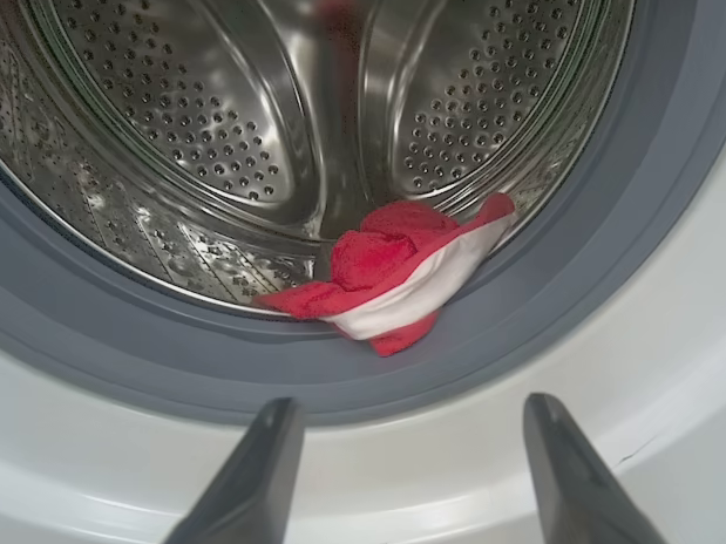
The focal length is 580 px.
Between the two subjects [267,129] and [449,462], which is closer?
[449,462]

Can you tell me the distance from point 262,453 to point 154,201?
0.53m

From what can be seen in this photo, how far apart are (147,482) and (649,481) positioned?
26.2cm

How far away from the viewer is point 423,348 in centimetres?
26.7

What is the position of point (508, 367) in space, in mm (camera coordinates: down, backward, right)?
(45, -258, 68)

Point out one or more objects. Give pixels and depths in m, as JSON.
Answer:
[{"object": "drum", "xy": [190, 87], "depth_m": 0.563}, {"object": "clothes", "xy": [389, 273], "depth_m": 0.299}, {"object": "gasket", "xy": [14, 297], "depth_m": 0.242}]

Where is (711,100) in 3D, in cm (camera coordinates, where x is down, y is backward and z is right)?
(-6.0, -19.7, 12.1)

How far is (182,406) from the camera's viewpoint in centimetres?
26.6

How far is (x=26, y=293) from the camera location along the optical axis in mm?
249

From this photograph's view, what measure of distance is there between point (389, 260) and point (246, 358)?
91 mm

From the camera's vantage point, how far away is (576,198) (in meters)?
0.25

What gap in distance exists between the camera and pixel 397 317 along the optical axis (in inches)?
11.06

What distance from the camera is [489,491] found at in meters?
0.29

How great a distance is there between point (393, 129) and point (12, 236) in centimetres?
37.1

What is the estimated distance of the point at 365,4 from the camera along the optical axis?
0.52 m

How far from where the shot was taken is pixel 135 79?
1.842 feet

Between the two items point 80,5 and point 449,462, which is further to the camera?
point 80,5
